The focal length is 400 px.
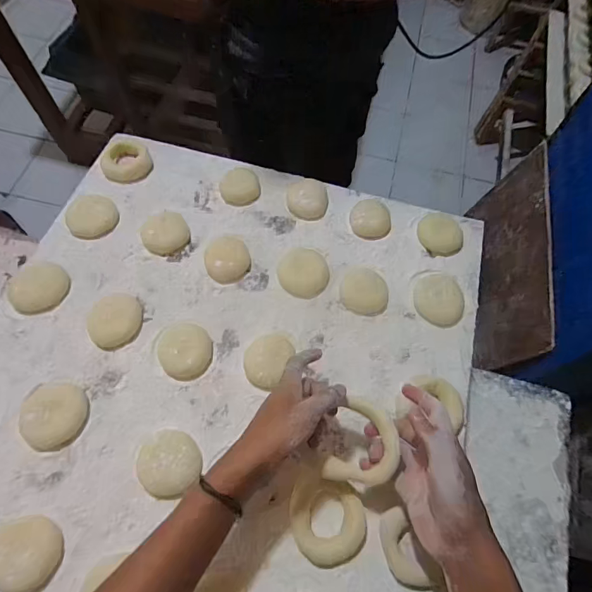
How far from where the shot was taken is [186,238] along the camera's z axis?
0.535 meters

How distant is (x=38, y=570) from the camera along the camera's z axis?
36.5cm

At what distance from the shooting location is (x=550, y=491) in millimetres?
506

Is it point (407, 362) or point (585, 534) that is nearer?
point (407, 362)

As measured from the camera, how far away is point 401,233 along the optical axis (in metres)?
0.554

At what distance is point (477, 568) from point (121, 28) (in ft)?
5.193

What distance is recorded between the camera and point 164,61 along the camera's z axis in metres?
1.350

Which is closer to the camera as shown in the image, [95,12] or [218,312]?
[218,312]

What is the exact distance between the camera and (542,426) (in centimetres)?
53.1

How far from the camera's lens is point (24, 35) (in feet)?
4.002

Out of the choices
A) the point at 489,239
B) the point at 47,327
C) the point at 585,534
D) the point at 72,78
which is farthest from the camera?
the point at 72,78

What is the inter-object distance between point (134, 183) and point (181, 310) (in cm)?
22.2

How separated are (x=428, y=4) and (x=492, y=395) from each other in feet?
7.453

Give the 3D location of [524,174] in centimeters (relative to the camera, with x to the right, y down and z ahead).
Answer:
(60.2, -31.9, 104.1)

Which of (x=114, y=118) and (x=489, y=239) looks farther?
(x=114, y=118)

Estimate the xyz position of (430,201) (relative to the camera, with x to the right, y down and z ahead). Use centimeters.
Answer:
(51.9, -36.5, 152.6)

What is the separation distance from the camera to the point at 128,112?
139.7 cm

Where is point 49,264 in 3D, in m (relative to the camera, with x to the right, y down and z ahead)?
(-0.317, -0.041, 0.507)

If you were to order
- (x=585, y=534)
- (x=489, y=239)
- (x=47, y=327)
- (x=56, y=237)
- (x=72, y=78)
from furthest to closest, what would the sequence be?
1. (x=72, y=78)
2. (x=489, y=239)
3. (x=585, y=534)
4. (x=56, y=237)
5. (x=47, y=327)

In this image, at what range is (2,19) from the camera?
3.836 feet

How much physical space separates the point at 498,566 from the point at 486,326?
745 mm

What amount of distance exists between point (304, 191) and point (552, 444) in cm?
47.6

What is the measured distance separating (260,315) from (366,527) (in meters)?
0.257
